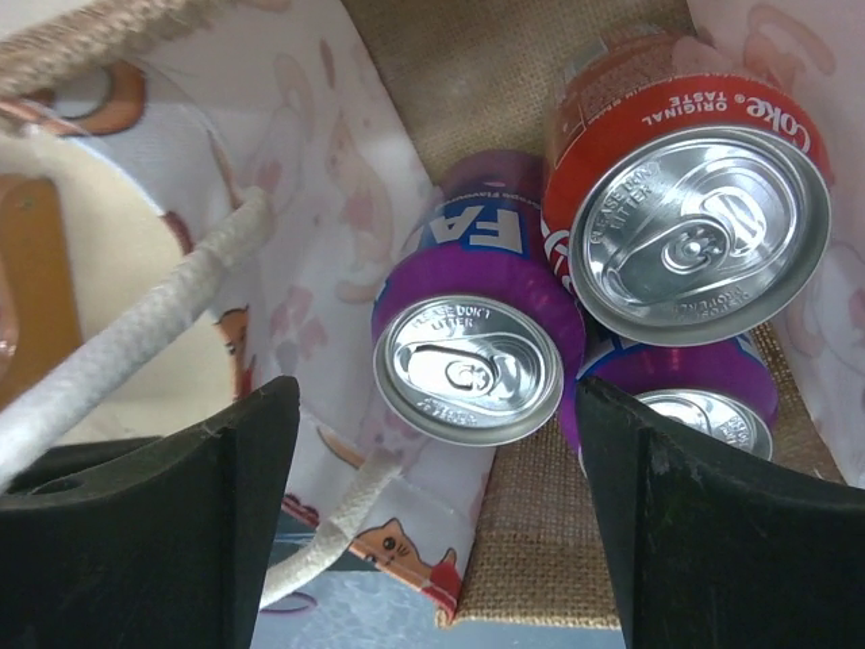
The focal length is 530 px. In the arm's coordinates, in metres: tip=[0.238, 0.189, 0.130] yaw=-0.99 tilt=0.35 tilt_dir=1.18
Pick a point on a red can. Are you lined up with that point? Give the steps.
Red can: pixel (641, 87)
Going straight down, the gripper lands at: (440, 379)
Gap right in the image ≈ 0.043 m
Gap up in the image ≈ 0.076 m
Image right, in the arm's axes = (cos(yaw), sin(yaw)) = (cos(-0.99), sin(-0.99)) = (0.549, -0.836)
Image up, in the arm's axes = (-sin(yaw), cos(yaw)) = (0.836, 0.549)
Move = gap right × image right + gap up × image up = 0.043 × (0.549, -0.836) + 0.076 × (0.836, 0.549) = (0.087, 0.006) m
Target = tip + move = (0.238, 0.189) + (0.087, 0.006) = (0.325, 0.195) m
Distance to move = √(0.087² + 0.006²) = 0.087 m
Lined up (within 0.02 m)? 0.087 ≥ 0.02, so no
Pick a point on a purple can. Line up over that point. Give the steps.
Purple can: pixel (717, 386)
Going straight down, the gripper lands at: (440, 379)
Gap right in the image ≈ 0.075 m
Gap up in the image ≈ 0.003 m
Image right, in the arm's axes = (cos(yaw), sin(yaw)) = (cos(-0.99), sin(-0.99)) = (0.549, -0.836)
Image up, in the arm's axes = (-sin(yaw), cos(yaw)) = (0.836, 0.549)
Move = gap right × image right + gap up × image up = 0.075 × (0.549, -0.836) + 0.003 × (0.836, 0.549) = (0.044, -0.061) m
Target = tip + move = (0.238, 0.189) + (0.044, -0.061) = (0.282, 0.128) m
Distance to move = √(0.044² + (-0.061)²) = 0.075 m
Lined up to begin with (within 0.02 m)? 0.075 ≥ 0.02, so no
